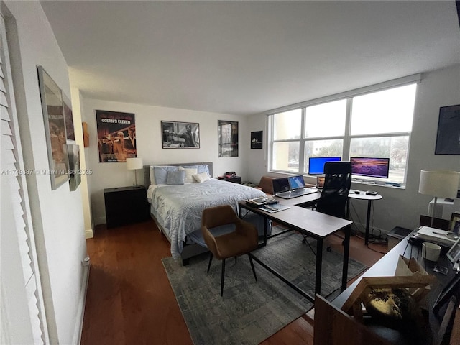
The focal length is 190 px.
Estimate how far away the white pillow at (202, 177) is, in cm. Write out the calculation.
Edge pixels: (194, 179), (209, 175)
True span ≈ 35.2 cm
Span in pixels = √((209 - 194)² + (179 - 175)²) = 16 px
Distance from the camera = focal length × true span / span in pixels = 190 × 35.2 / 16 = 418.0 cm
